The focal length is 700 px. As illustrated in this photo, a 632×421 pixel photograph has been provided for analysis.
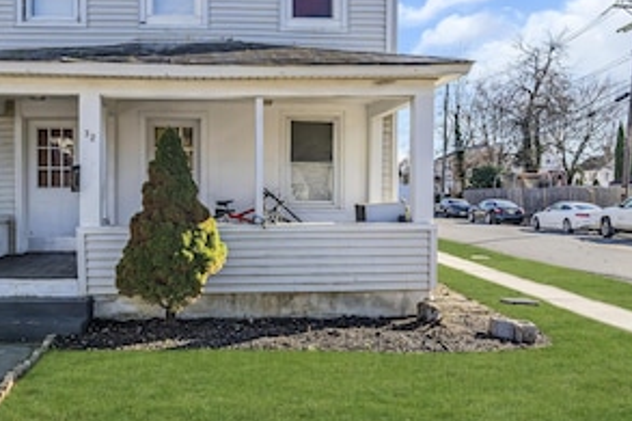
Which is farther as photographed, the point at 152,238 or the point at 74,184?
the point at 74,184

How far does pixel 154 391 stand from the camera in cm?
578

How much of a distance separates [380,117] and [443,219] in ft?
121

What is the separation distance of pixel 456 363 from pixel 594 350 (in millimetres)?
1728

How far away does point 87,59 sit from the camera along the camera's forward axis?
28.4ft

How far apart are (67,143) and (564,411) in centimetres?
853

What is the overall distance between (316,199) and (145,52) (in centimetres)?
379

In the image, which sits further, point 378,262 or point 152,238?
point 378,262

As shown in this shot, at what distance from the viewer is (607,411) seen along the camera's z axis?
18.8 ft

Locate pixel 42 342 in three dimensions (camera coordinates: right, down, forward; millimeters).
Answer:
(-3166, 1515, 7685)

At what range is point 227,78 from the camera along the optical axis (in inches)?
352

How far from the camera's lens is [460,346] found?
26.3 ft

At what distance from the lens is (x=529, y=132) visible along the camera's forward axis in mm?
55204

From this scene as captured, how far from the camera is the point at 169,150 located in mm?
8052

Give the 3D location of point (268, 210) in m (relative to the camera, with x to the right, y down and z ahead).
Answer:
(-0.82, 0.00, 11.54)

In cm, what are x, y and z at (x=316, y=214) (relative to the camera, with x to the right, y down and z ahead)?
(-5, 7, 1177)

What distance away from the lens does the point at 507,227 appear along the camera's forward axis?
37394mm

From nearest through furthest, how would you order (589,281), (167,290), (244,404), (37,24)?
(244,404) → (167,290) → (37,24) → (589,281)

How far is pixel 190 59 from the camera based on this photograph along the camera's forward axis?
8.97 metres

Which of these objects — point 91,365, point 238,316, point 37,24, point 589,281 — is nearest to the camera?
point 91,365

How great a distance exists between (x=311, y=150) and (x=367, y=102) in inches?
47.3

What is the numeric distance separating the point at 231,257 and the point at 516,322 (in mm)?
3495

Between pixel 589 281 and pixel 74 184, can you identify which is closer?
pixel 74 184
